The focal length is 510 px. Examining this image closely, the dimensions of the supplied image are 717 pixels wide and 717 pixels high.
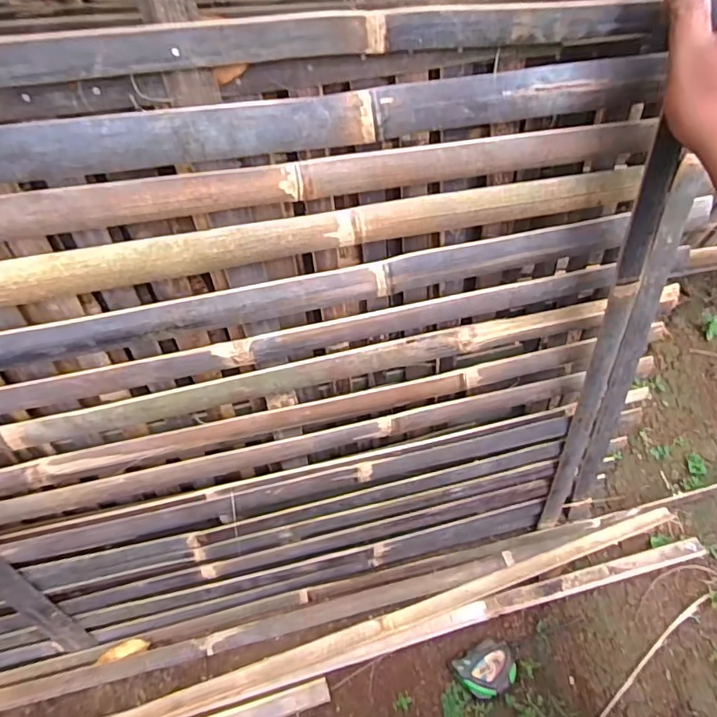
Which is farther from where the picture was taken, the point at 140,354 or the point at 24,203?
the point at 140,354

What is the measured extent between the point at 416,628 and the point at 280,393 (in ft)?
1.366

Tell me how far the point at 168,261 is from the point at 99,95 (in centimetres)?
11.6

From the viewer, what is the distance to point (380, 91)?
14.41 inches

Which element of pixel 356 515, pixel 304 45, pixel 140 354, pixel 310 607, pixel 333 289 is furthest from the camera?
pixel 310 607

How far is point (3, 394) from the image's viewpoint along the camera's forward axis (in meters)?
0.451

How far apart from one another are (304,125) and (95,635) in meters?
0.696

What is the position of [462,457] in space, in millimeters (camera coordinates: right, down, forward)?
(128, 121, 612)

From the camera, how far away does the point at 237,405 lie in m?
0.571

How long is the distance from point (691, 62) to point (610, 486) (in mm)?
678

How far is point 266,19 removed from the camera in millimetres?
327

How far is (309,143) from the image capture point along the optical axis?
374 mm

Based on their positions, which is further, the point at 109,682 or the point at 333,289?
the point at 109,682

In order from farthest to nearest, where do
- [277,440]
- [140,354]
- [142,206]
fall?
[277,440] → [140,354] → [142,206]

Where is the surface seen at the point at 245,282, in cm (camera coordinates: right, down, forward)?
(-9.4, -6.4, 44.2)

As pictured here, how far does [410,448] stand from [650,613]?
0.483 metres

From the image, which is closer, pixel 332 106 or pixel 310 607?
pixel 332 106

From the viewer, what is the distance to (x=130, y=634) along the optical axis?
702mm

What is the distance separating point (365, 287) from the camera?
0.458 metres

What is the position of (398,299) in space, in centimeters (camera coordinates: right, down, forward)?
(4.2, -6.0, 52.3)

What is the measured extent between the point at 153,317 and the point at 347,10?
0.887ft

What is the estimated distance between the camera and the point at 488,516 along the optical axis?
0.737 m

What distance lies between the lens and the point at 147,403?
48.9cm
